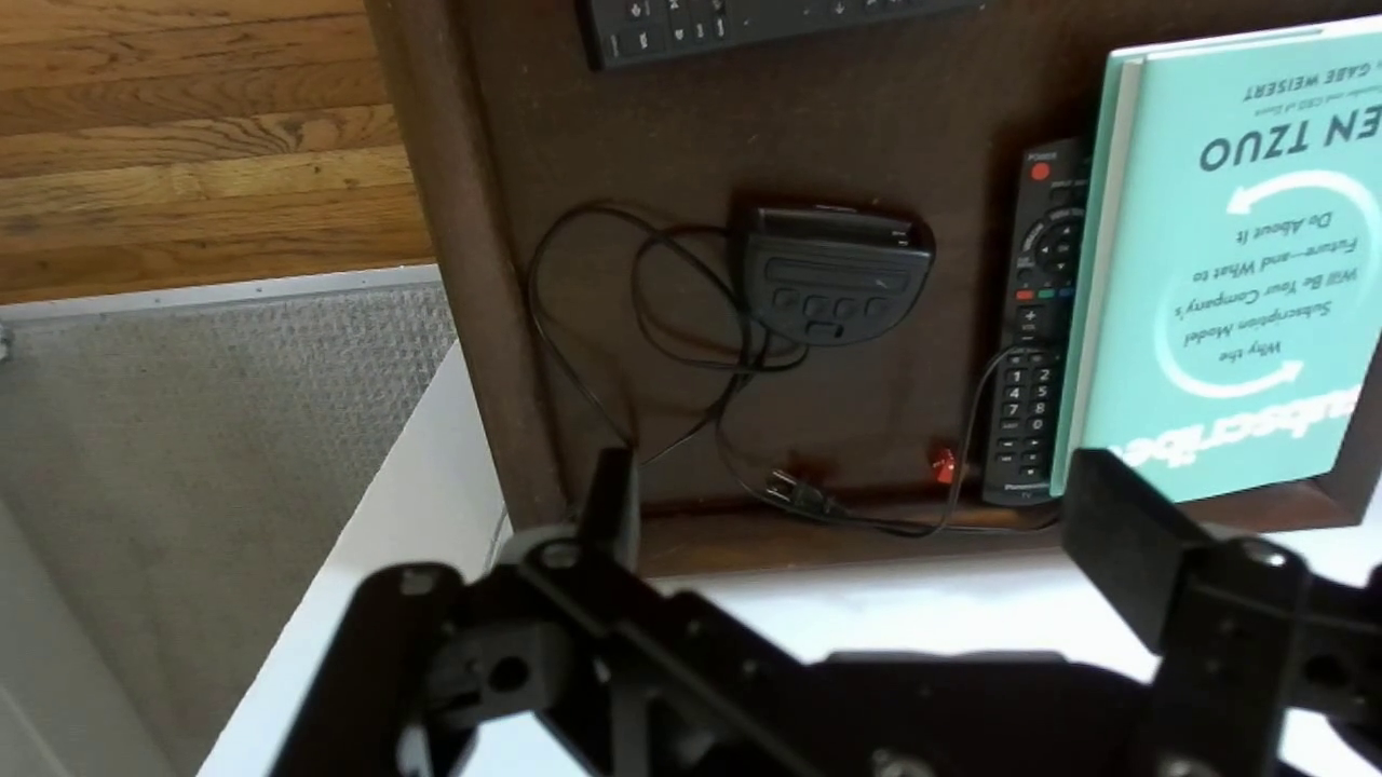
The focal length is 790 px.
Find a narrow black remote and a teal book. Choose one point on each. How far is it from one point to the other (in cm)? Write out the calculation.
Narrow black remote: at (1053, 190), depth ~ 37.5 cm
Teal book: at (1231, 260), depth ~ 37.0 cm
Gap in the image plane ~ 8.8 cm
Depth gap = 37.5 - 37.0 = 0.5 cm
Distance = sqrt(gap in the image plane**2 + depth gap**2) = sqrt(8.8**2 + 0.5**2) = 8.8 cm
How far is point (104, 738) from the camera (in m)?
1.54
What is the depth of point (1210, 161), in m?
0.34
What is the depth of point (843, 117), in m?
0.38
